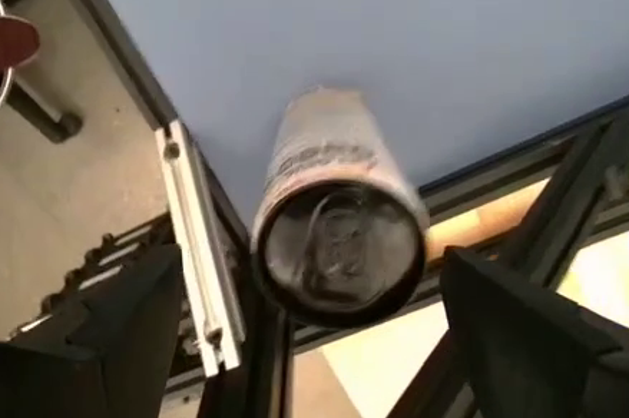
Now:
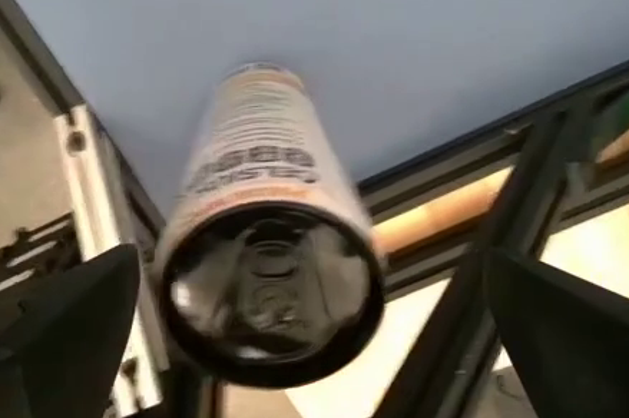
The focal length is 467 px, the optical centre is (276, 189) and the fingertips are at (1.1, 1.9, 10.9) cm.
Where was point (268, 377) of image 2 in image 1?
[335, 319]
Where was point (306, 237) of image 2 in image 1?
[366, 207]
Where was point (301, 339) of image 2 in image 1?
[360, 290]
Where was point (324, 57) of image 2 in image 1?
[382, 79]
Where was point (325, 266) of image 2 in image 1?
[381, 230]
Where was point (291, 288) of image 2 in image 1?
[355, 246]
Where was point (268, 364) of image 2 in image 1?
[335, 311]
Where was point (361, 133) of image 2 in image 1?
[416, 145]
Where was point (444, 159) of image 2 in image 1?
[491, 169]
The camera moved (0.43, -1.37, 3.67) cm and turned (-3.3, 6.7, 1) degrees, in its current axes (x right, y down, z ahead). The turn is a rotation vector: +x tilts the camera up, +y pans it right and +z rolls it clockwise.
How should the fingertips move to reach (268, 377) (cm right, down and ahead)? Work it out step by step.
In image 1: (335, 319)
Lens distortion: small
Corrected for the turn = (335, 319) rotated by (3.3, -6.7, -1) degrees = (282, 289)
Shift in y = 289 − 377 = -88 px
Pixels from centre = 289 − 189 = 100 px
Depth = (focal length × move down − pixels from centre × move ahead) ÷ shift = (467 × (-1.37) − 100 × 3.67) ÷ (-88) = (-639.79 − 367) ÷ (-88) = -1006.79 ÷ (-88) = 11.4 cm
Right of the camera = (x − centre x) × depth ÷ focal length = (268 − 276) × 11.4 ÷ 467 = -0.2 cm
Down from the camera = (y − centre y) × depth ÷ focal length = (377 − 189) × 11.4 ÷ 467 = 4.6 cm
Offset = (right, down, depth) − fingertips = (-0.2, 4.6, 11.4) − (1.1, 1.9, 10.9) = (-1.3, 2.7, 0.5) cm
Between the fingers? no
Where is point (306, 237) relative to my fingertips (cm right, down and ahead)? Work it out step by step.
In image 1: (366, 207)
Lens distortion: small
Corrected for the turn = (366, 207) rotated by (3.3, -6.7, -1) degrees = (310, 179)
Shift in y = 179 − 237 = -58 px
Pixels from centre = 179 − 189 = -10 px
Depth = (focal length × move down − pixels from centre × move ahead) ÷ shift = (467 × (-1.37) − (-10) × 3.67) ÷ (-58) = (-639.79 − (-36.7)) ÷ (-58) = -603.09 ÷ (-58) = 10.4 cm
Right of the camera = (x − centre x) × depth ÷ focal length = (306 − 276) × 10.4 ÷ 467 = 0.7 cm
Down from the camera = (y − centre y) × depth ÷ focal length = (237 − 189) × 10.4 ÷ 467 = 1.1 cm
Offset = (right, down, depth) − fingertips = (0.7, 1.1, 10.4) − (1.1, 1.9, 10.9) = (-0.4, -0.8, -0.5) cm
Between the fingers? yes
